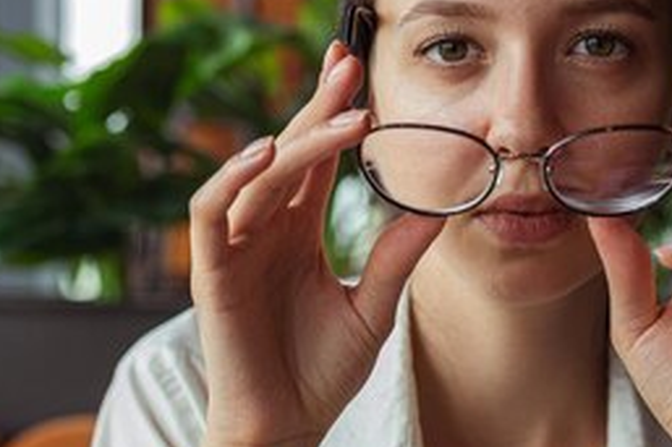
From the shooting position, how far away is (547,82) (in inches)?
36.0

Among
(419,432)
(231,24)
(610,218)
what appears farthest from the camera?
(231,24)

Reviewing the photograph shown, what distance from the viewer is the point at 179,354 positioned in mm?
1059

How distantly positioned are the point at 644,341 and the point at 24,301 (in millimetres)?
752

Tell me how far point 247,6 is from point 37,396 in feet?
6.57

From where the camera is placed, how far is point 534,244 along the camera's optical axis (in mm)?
920

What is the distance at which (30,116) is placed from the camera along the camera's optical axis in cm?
161

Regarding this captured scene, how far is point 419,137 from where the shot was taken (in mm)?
882

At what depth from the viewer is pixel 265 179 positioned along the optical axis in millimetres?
821

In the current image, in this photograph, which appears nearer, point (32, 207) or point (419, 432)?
point (419, 432)

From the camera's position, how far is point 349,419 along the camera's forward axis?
3.51 ft

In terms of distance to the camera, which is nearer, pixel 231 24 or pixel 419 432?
pixel 419 432

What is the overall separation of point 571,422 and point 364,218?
0.80m

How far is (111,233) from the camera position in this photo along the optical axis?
1580 mm

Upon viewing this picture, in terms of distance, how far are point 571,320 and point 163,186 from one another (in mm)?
590

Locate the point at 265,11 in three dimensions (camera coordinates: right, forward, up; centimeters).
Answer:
(-25, 550, 74)

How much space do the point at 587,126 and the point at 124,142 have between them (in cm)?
70

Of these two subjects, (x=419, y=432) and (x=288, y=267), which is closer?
(x=288, y=267)

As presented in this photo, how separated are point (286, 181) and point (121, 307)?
0.70 m

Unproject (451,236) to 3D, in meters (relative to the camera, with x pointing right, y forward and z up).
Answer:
(0.07, 0.96, -0.01)

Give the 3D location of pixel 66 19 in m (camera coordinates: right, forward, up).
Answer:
(-0.98, 5.73, 0.74)

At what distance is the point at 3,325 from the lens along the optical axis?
1.49 metres

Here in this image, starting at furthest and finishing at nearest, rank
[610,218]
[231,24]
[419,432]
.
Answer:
[231,24] → [419,432] → [610,218]
